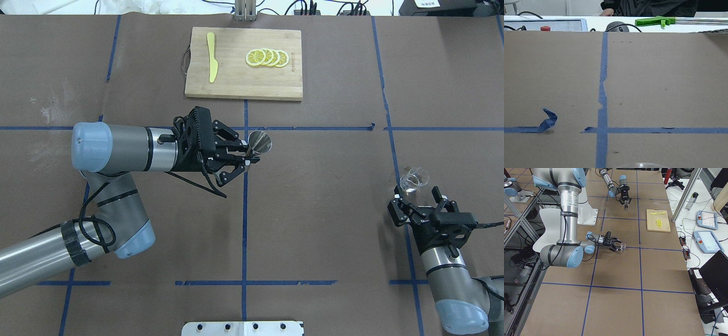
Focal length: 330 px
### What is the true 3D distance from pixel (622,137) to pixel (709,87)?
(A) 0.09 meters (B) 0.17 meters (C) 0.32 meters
B

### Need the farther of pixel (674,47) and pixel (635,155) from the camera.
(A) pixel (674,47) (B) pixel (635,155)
A

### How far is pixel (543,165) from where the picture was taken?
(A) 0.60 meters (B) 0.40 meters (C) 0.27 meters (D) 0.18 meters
C

